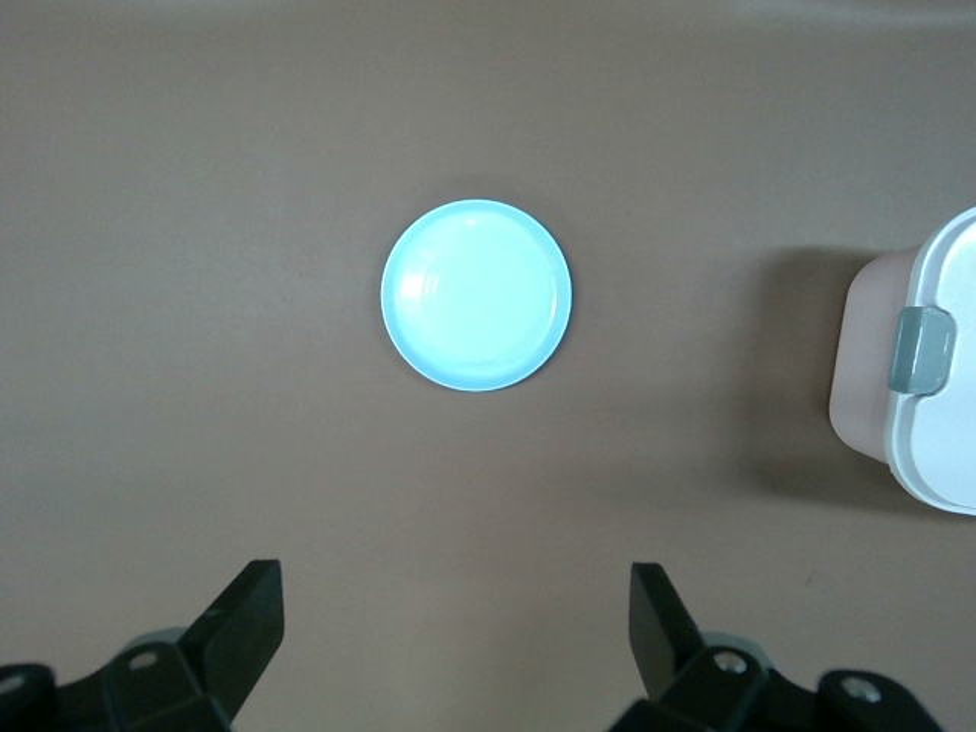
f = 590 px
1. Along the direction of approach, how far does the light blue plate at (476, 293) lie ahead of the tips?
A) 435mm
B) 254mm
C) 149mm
A
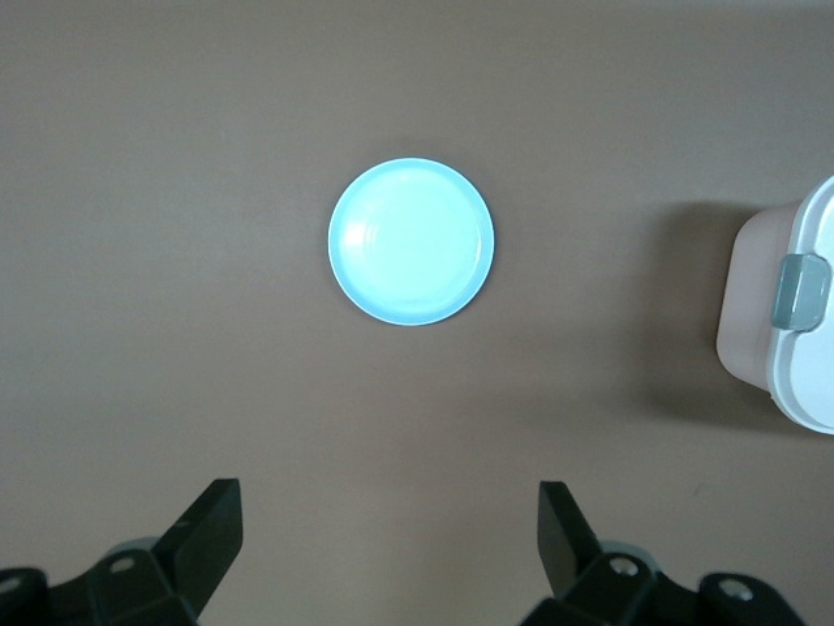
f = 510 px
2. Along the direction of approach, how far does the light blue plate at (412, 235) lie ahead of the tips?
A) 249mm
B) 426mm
B
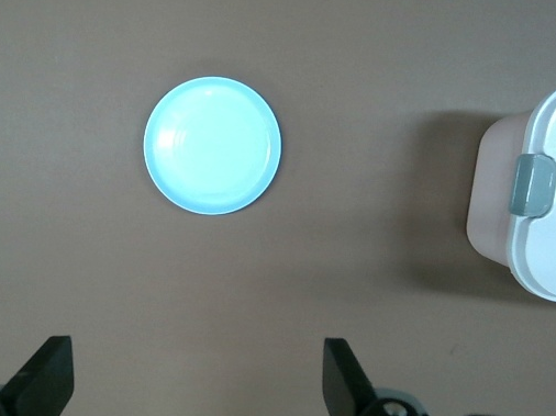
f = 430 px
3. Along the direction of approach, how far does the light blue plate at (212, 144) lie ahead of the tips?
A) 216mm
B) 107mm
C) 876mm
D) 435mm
D
